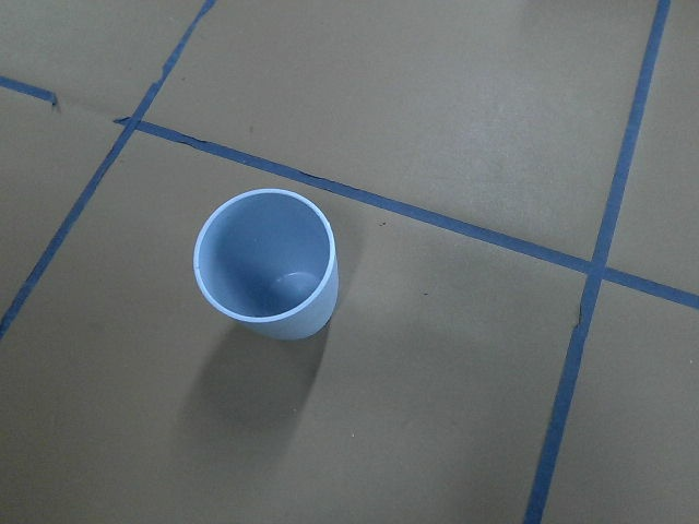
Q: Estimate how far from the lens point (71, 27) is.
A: around 49.1 cm
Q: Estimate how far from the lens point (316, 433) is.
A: around 34.1 cm
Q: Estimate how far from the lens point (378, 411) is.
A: around 34.3 cm
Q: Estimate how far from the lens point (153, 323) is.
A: around 37.7 cm
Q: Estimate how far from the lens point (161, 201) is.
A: around 41.4 cm
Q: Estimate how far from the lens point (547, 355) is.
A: around 34.8 cm
